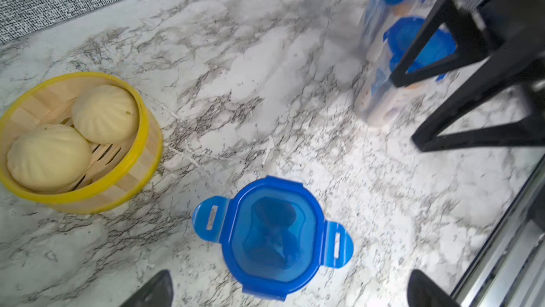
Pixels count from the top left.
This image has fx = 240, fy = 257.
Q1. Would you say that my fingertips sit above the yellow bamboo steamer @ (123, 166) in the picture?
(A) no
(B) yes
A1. A

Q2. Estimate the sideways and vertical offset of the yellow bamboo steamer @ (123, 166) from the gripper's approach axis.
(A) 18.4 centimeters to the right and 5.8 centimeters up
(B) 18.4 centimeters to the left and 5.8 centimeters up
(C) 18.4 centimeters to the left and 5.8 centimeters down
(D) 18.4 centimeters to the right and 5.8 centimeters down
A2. C

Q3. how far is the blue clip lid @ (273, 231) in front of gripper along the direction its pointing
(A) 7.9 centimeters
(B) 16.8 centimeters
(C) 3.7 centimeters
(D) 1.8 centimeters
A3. A

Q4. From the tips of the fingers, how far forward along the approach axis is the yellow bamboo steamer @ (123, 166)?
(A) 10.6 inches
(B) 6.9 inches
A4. B

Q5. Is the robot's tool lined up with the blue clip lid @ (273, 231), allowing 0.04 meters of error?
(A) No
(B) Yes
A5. A

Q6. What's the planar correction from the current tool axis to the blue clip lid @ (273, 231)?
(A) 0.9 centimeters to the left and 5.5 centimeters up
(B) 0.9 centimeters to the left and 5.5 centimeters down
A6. B

